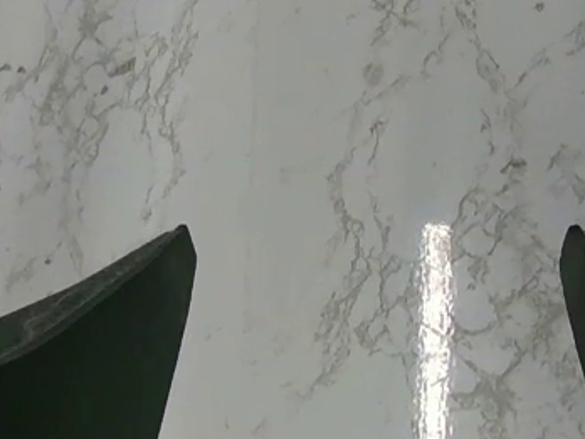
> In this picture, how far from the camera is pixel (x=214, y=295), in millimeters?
415
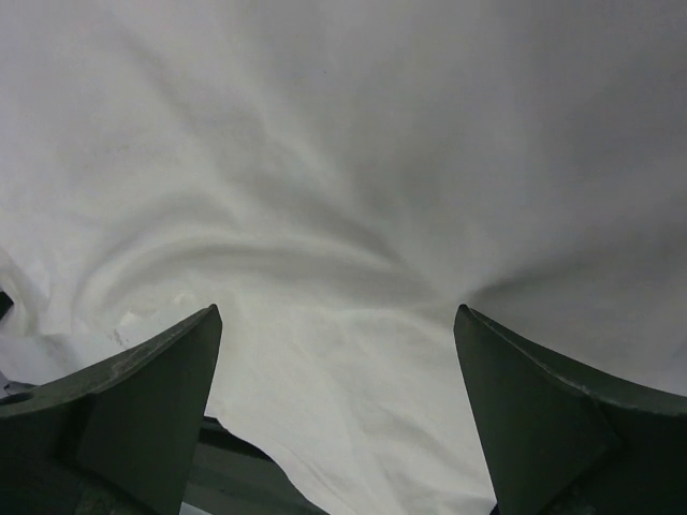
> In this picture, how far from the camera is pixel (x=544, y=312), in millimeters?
141
